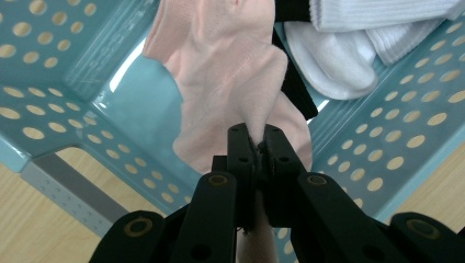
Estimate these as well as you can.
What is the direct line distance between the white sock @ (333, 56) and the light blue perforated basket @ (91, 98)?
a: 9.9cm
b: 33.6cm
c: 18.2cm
c
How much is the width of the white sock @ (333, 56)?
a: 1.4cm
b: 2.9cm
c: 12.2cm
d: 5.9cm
d
